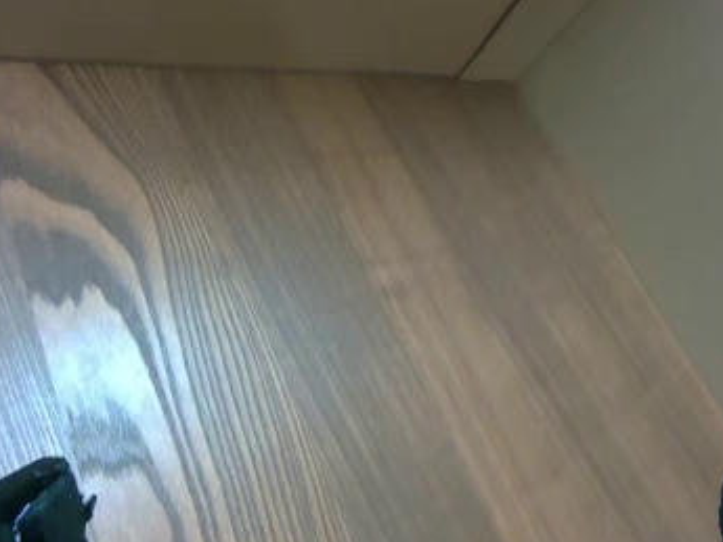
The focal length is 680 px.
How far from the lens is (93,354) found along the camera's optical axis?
464 millimetres

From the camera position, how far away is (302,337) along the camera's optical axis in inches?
21.43

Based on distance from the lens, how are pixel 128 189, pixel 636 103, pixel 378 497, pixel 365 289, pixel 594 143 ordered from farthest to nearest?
pixel 594 143 > pixel 636 103 > pixel 365 289 > pixel 128 189 > pixel 378 497

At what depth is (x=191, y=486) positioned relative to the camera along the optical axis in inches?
17.62

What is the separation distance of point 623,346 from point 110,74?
0.578 m

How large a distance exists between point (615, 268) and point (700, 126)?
0.190 m

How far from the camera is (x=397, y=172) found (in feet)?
2.309

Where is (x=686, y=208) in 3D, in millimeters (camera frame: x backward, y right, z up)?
(-754, 375, 73)

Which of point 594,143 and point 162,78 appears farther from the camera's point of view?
point 594,143

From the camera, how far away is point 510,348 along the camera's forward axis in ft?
2.127

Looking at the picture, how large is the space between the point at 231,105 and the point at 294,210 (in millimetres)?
122

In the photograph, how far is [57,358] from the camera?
0.452m

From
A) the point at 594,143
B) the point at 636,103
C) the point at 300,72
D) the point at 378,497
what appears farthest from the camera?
the point at 594,143

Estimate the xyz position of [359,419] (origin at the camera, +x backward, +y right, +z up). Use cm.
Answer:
(-52.9, -0.1, -11.5)

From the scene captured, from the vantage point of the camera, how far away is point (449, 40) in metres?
0.779

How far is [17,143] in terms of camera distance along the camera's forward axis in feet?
1.709

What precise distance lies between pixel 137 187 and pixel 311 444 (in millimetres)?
242

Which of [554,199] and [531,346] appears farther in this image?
[554,199]

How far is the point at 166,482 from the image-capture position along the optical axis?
1.453 feet

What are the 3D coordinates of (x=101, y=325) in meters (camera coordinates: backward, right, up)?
(-0.477, -0.175, -0.037)

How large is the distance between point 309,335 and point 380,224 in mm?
153

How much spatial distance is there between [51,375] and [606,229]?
2.133ft

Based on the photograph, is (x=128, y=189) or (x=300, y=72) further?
(x=300, y=72)
